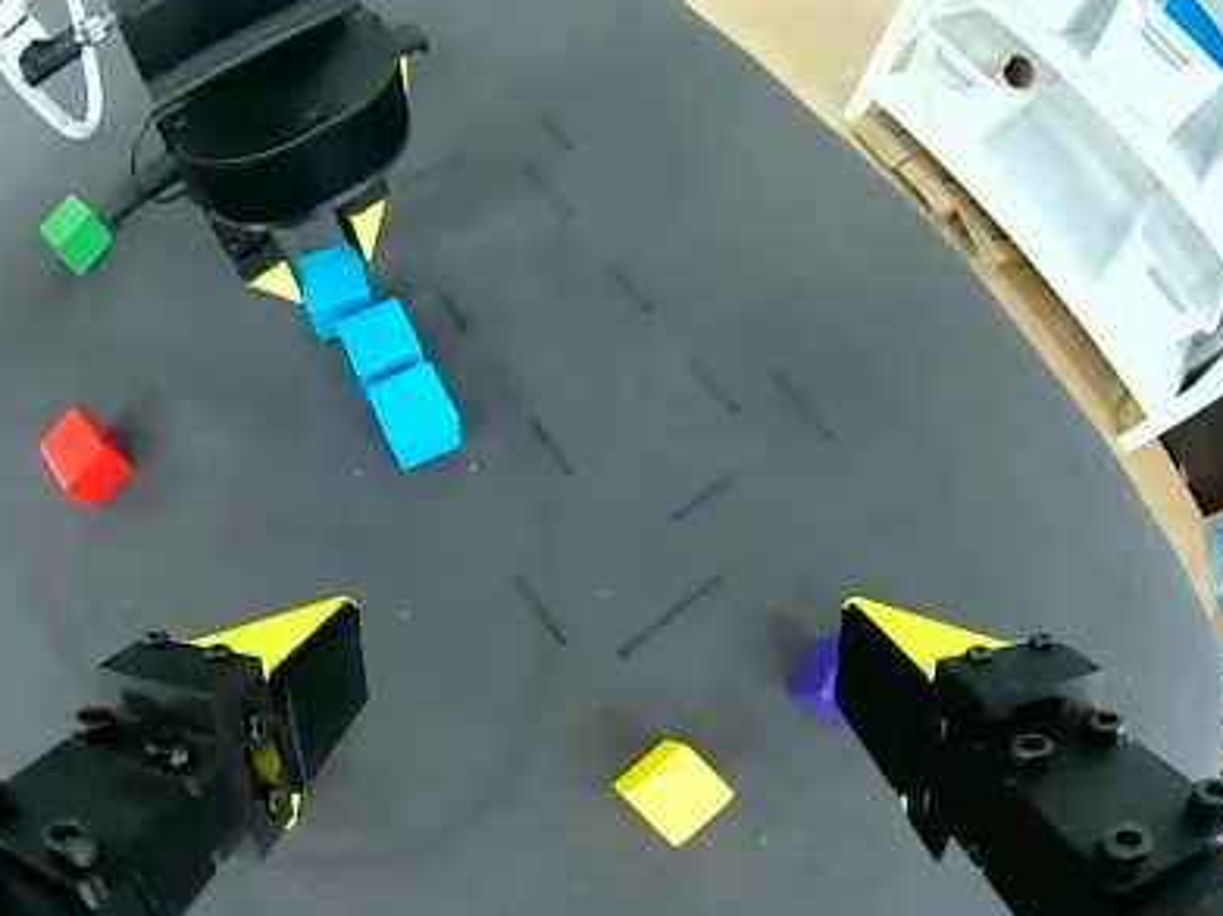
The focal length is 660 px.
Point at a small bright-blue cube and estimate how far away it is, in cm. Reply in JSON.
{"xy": [411, 401], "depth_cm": 26.0}
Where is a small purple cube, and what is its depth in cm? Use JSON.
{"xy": [814, 689], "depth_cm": 24.2}
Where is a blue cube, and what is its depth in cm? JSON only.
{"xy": [376, 339], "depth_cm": 27.1}
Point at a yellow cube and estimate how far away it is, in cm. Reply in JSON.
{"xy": [670, 789], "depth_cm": 20.5}
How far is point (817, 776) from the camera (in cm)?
24.1
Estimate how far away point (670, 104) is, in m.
0.410
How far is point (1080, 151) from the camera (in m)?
1.430
